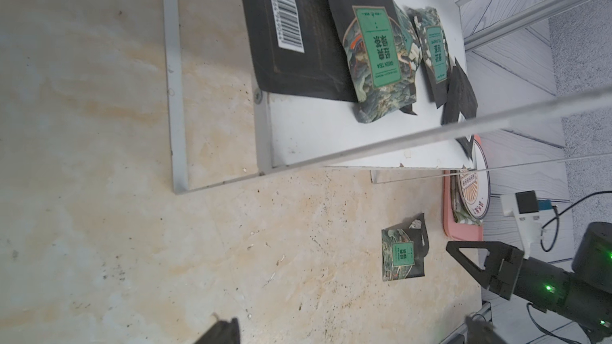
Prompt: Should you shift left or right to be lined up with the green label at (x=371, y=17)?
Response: right

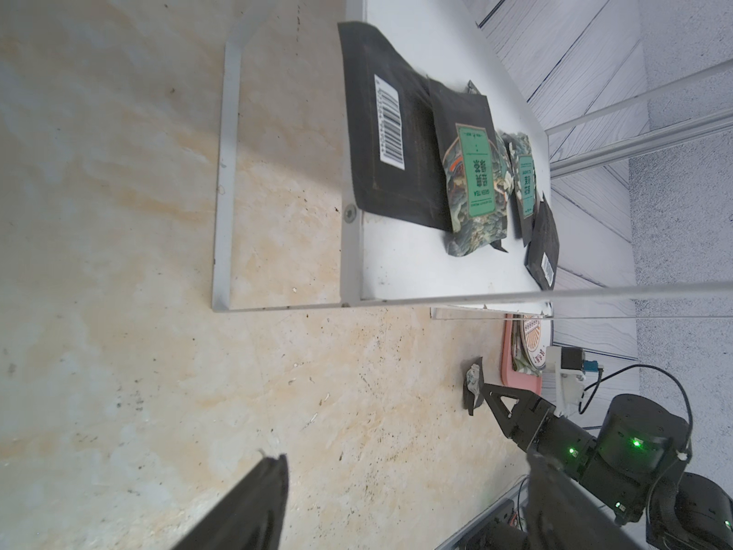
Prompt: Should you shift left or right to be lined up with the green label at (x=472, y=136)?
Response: right

